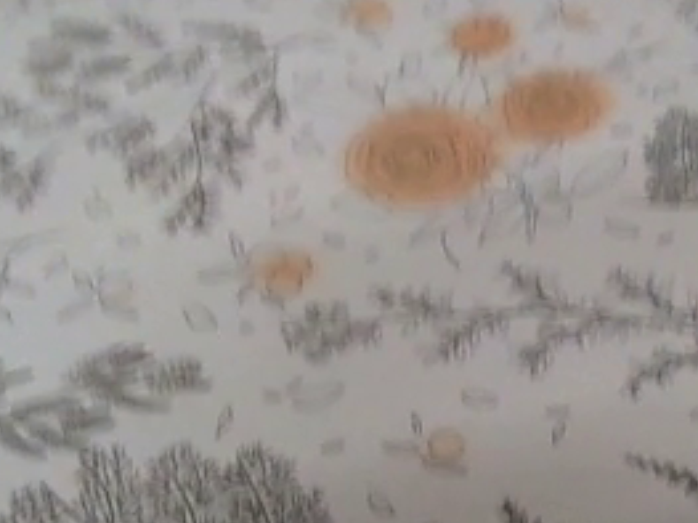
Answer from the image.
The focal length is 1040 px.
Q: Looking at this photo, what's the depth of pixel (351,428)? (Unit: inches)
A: 9.0 inches.
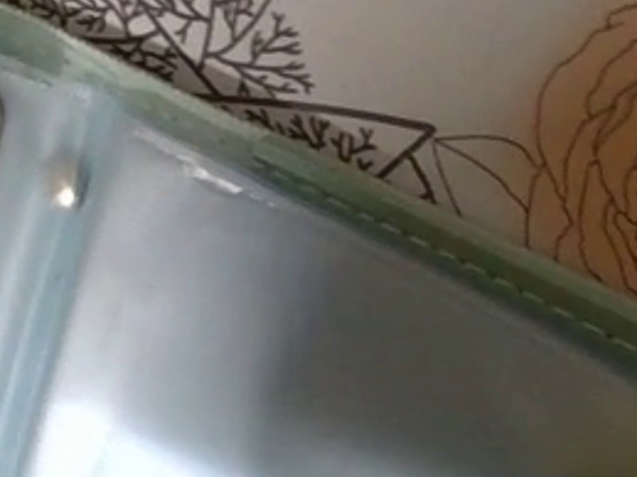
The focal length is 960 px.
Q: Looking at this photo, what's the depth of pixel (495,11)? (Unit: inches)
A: 3.5 inches.
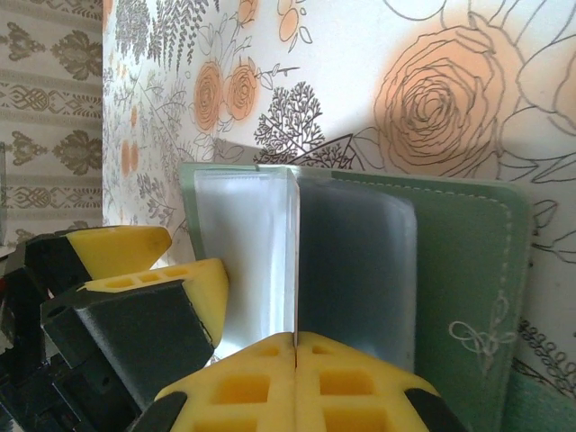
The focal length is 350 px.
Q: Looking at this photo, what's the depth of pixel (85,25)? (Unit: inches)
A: 20.0 inches.
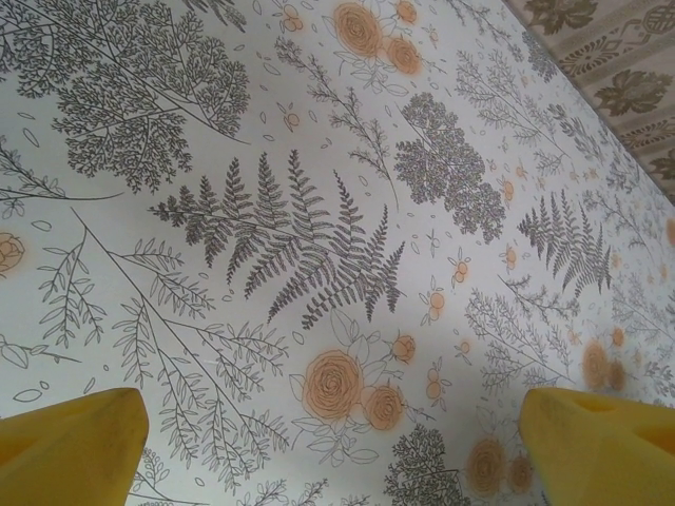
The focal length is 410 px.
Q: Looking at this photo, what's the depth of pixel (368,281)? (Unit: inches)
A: 10.4 inches.
